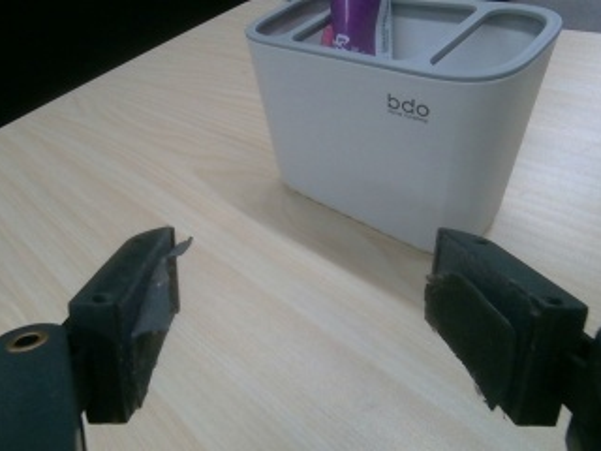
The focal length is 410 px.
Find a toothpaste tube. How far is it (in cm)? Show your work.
Position in the image: (359, 32)
Opposite edges: (327, 29), (389, 29)
Apparent size = 389 - 327 = 62 px
True size ~ 3.5 cm
Depth = focal length * true size / apparent size = 410 * 3.5 / 62 = 23.1 cm
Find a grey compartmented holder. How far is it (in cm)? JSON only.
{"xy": [397, 128], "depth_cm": 19.3}
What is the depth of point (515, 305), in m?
0.070
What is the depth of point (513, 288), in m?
0.071
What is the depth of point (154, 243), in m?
0.090
